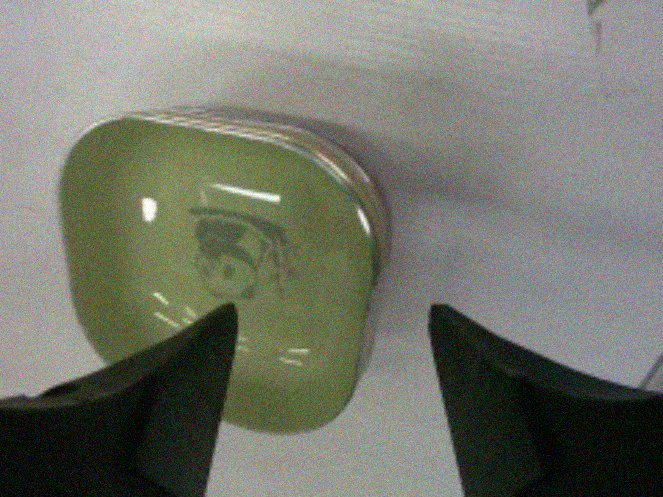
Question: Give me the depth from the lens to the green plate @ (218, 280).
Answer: 0.232 metres

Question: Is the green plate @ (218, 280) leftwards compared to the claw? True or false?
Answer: true

